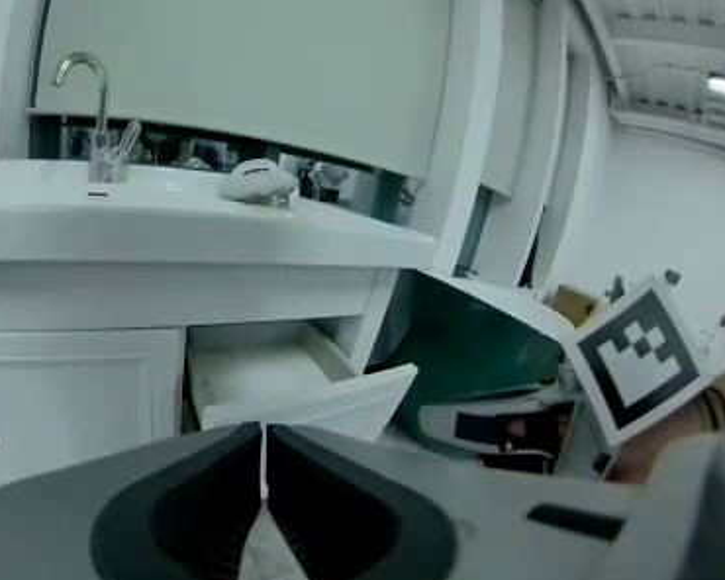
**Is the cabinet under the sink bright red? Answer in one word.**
No

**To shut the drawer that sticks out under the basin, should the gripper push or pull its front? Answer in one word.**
Push

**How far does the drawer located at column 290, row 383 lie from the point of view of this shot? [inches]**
~18.5 inches.

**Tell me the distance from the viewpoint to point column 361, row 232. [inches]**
~14.9 inches.

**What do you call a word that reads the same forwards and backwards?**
A palindrome

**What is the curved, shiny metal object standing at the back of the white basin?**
A tap

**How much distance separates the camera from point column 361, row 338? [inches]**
~20.8 inches.

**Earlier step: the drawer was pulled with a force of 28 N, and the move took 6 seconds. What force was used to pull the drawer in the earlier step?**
The drawer was pulled with a force of 28 N.

